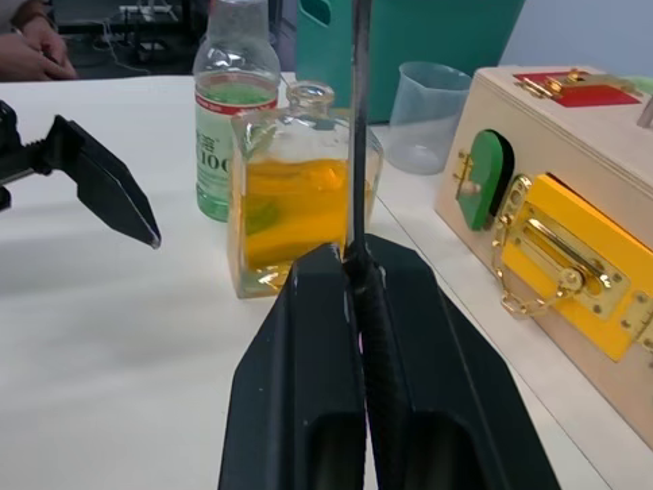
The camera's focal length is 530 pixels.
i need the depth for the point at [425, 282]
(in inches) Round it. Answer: 3 in
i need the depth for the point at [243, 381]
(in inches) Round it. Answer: 3 in
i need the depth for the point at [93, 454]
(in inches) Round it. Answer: 10 in
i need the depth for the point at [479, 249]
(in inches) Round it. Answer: 17 in
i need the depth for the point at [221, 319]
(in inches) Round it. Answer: 14 in
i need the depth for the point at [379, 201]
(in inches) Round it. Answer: 19 in
